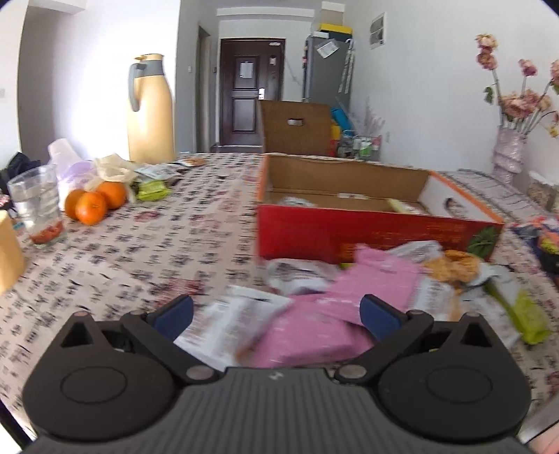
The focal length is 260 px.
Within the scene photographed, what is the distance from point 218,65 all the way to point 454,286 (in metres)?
4.995

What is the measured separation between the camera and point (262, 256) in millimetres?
268

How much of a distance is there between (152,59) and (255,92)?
4.305 metres

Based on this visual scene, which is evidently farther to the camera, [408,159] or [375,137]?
[375,137]

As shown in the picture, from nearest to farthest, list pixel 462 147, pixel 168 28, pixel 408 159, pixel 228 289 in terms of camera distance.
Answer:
pixel 228 289 < pixel 462 147 < pixel 408 159 < pixel 168 28

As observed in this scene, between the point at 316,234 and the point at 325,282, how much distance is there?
55 mm

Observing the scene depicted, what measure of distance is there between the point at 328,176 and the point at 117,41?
10.157 ft

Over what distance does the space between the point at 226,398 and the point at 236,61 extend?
5.058 m

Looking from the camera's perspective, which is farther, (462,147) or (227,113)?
(227,113)

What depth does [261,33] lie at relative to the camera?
11.989 ft

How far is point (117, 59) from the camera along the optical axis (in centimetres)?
200.1

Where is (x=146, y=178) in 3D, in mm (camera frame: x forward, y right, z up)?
(447, -248, 103)

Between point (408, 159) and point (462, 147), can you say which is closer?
point (462, 147)

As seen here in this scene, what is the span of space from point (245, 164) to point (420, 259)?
1.667 feet

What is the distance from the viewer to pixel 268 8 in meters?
3.214

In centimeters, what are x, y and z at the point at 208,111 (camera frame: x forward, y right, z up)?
(363.8, -107.0, 187.6)

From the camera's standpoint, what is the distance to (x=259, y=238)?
0.843 feet

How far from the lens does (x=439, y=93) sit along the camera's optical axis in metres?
1.154

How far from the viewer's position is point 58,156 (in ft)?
1.141

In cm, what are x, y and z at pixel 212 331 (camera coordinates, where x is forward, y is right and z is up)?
(16.5, -4.4, -6.7)

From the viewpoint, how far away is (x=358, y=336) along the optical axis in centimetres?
17.4

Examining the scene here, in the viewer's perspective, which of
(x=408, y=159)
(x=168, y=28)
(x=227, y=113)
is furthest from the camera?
(x=227, y=113)

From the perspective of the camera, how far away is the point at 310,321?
0.182 m
